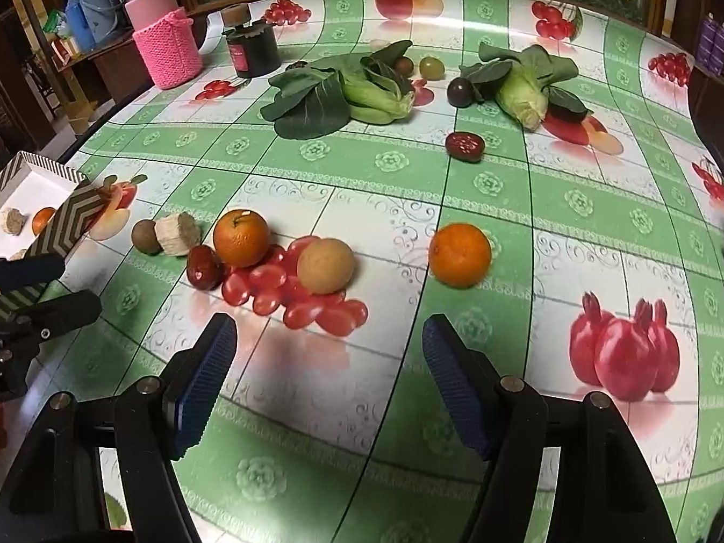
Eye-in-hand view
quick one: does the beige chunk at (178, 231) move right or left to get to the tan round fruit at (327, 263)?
right
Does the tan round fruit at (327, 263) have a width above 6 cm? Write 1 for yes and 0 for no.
0
